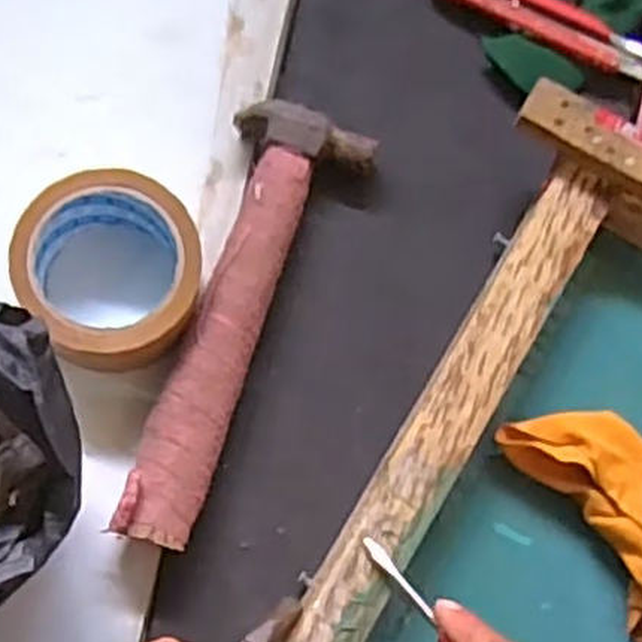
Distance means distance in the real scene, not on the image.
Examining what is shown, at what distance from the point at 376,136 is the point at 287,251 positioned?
9.9 centimetres

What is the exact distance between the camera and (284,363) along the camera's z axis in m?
0.529

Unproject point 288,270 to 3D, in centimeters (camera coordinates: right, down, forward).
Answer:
(-1.9, -2.8, 53.9)

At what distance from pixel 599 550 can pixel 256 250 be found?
0.249 meters

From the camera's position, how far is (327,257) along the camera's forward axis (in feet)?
1.786

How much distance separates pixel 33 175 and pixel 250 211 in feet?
0.438

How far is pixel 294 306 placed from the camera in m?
0.537

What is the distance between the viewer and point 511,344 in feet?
1.675

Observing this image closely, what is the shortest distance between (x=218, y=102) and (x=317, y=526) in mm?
256

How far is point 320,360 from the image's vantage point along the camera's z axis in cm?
53.4

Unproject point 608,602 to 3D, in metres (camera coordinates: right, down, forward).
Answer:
(0.155, 0.153, 0.505)

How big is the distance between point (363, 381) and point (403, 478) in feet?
0.240

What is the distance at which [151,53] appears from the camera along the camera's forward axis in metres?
0.570

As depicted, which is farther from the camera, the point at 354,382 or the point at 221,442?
the point at 354,382

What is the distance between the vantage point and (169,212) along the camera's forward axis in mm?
494

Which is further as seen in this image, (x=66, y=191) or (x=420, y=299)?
(x=420, y=299)

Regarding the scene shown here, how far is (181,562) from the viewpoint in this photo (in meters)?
0.491

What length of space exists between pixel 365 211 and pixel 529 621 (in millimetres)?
247

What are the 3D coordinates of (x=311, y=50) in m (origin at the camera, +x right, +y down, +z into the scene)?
(-0.007, -0.162, 0.583)

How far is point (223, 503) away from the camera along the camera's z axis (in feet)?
1.650

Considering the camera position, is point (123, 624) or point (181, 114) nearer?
point (123, 624)
